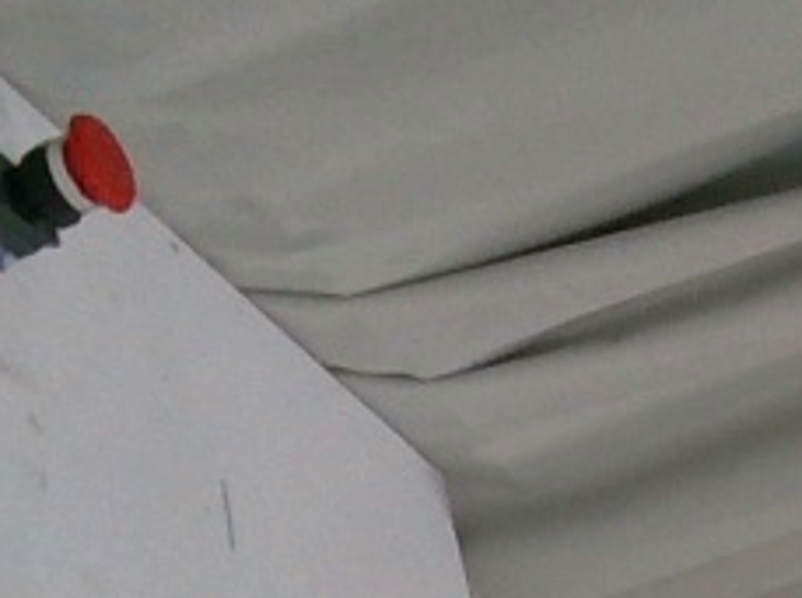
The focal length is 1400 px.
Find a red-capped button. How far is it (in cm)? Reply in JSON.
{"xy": [99, 162], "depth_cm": 50.6}
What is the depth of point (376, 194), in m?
0.70
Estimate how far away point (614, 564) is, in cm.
110.7
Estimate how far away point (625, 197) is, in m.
0.76
